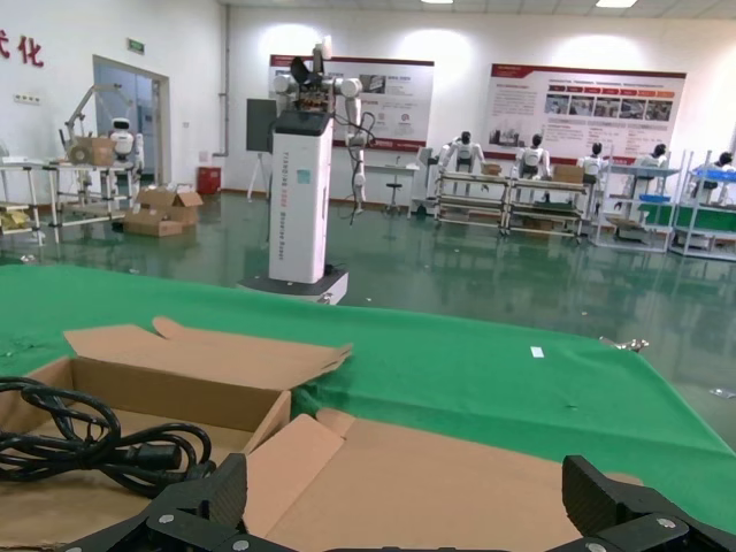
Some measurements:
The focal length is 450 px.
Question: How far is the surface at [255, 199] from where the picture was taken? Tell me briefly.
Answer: The surface at [255, 199] sits 22.7 ft from the camera.

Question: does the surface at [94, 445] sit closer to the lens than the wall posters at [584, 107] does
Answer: yes

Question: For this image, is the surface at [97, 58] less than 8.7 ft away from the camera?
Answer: no

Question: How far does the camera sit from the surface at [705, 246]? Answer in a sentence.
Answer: Relative to the camera, the surface at [705, 246] sits at a depth of 17.7 ft.

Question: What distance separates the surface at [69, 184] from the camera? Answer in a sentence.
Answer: In this image, the depth of the surface at [69, 184] is roughly 16.3 ft.

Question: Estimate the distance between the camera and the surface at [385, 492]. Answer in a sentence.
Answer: The estimated depth of the surface at [385, 492] from the camera is 1.2 ft.

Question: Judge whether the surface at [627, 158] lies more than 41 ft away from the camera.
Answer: no

